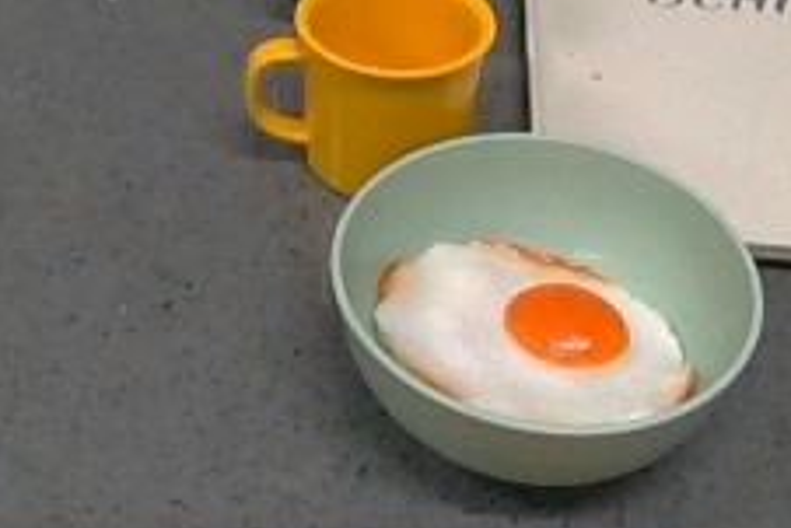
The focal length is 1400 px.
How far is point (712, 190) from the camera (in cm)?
56.4
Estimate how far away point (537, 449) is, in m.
0.389
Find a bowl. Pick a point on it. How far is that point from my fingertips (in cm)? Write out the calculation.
Where the fingertips would meet: at (516, 326), depth ≈ 10.2 cm
Bowl: at (582, 201), depth ≈ 49.2 cm
Forward = object depth - fingertip depth = 49.2 - 10.2 = 39.0 cm
Right of the fingertips ≈ 6.3 cm
Down from the fingertips ≈ 2.7 cm
Total distance = sqrt(forward^2 + right^2 + down^2) = sqrt(39.0^2 + 6.3^2 + 2.7^2) = 39.6 cm
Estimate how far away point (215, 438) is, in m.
0.445
